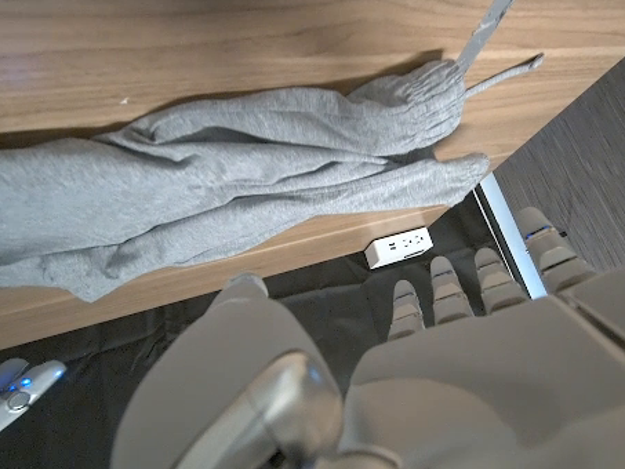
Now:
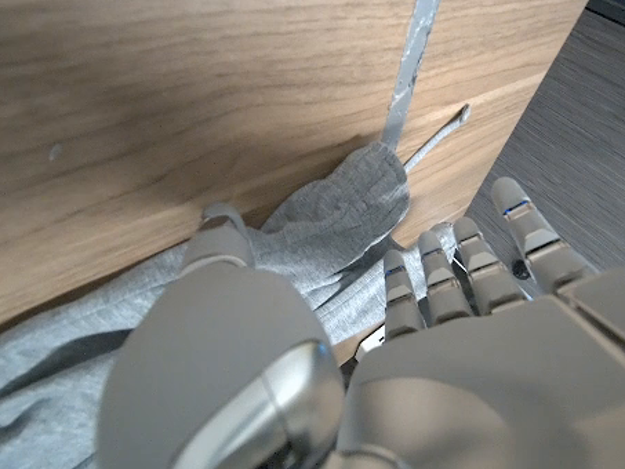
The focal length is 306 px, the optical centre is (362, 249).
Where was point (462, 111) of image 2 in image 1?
[535, 58]
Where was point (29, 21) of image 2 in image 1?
out of view
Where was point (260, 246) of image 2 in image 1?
[343, 110]
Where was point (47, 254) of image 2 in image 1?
[222, 61]
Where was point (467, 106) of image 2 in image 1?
[541, 55]
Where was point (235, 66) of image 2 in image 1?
out of view
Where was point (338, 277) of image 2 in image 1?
[384, 161]
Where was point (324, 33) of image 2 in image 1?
out of view
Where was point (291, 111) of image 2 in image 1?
[399, 11]
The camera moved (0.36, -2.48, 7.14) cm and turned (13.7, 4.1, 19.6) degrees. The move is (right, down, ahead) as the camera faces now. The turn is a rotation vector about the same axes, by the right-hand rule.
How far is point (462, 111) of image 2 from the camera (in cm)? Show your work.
Same point in image 1: (535, 58)
Lens distortion: small, but non-square pixels can throw off triangulation
Depth by eye: about 25.3 cm
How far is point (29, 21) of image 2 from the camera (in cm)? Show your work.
Same point in image 1: out of view, so can't triangulate
Depth by eye: about 8.0 cm
